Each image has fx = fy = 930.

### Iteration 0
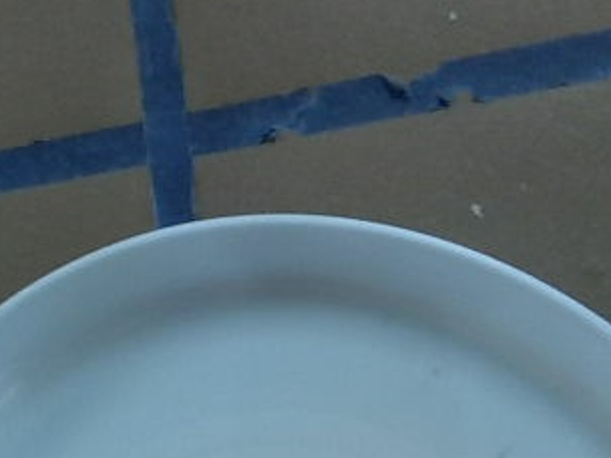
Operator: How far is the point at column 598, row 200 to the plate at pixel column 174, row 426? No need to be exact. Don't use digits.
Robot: ninety-three millimetres
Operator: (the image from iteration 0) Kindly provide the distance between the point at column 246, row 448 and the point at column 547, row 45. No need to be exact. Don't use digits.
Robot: ninety-nine millimetres

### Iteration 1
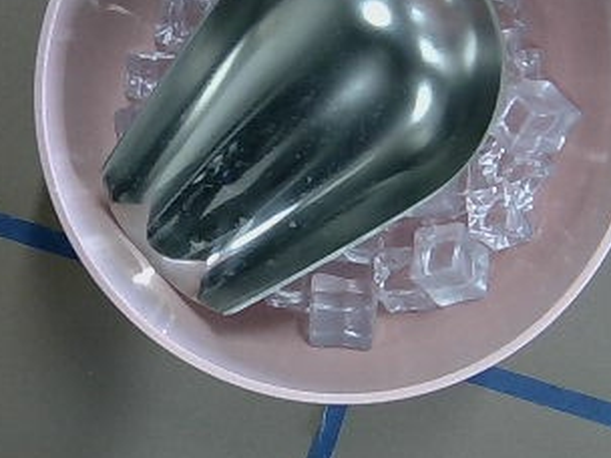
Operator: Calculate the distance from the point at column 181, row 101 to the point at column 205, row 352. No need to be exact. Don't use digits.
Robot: eighty-five millimetres
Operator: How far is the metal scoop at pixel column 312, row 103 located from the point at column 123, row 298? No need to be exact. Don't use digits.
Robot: eighty-nine millimetres
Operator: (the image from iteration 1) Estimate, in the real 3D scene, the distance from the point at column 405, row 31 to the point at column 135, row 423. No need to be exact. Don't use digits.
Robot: two hundred three millimetres
